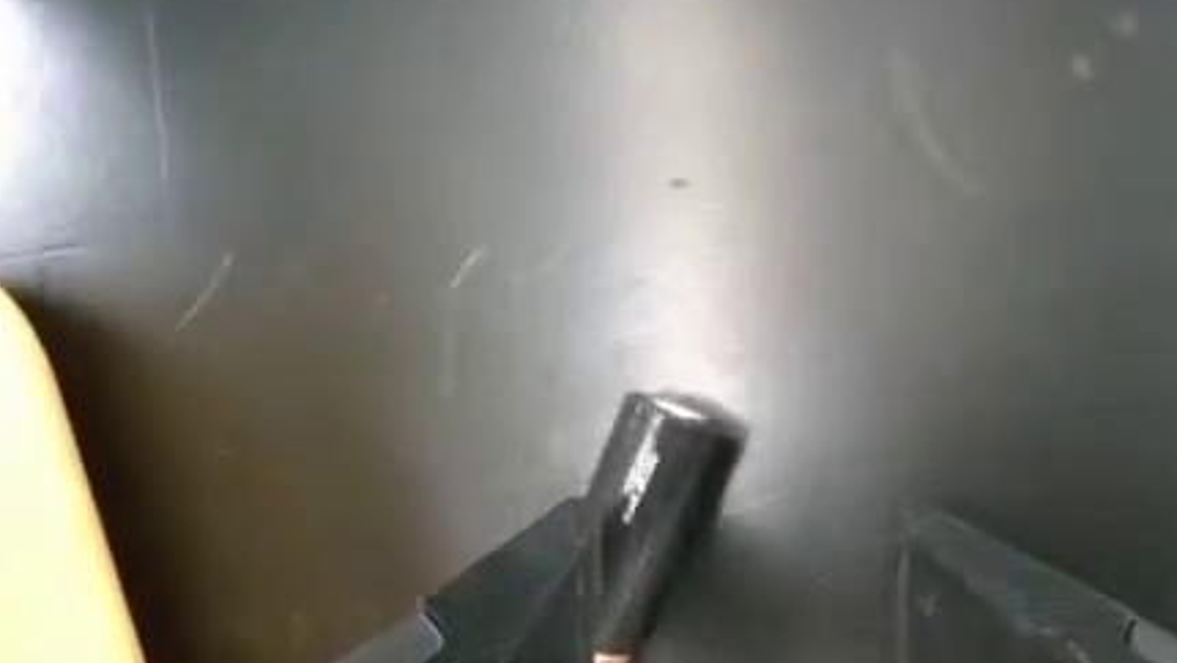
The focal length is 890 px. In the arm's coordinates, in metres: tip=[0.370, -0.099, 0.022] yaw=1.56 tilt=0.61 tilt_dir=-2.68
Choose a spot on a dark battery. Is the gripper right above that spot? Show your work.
Dark battery: at (658, 489)
Spot straight below the gripper: (781, 554)
Error right in the image ~ -0.013 m
Error up in the image ~ 0.008 m
Image right, in the arm's axes = (cos(yaw), sin(yaw)) = (cos(1.56), sin(1.56)) = (0.011, 1.000)
Image up, in the arm's axes = (-sin(yaw), cos(yaw)) = (-1.000, 0.011)
Move = error right * image right + error up * image up = -0.013 * (0.011, 1.000) + 0.008 * (-1.000, 0.011) = (-0.008, -0.013) m
Target = tip + move = (0.370, -0.099) + (-0.008, -0.013) = (0.362, -0.112) m
Length of the move = sqrt((-0.008)**2 + (-0.013)**2) = 0.015 m
Lined up (within 0.02 m)? 0.015 < 0.02, so yes
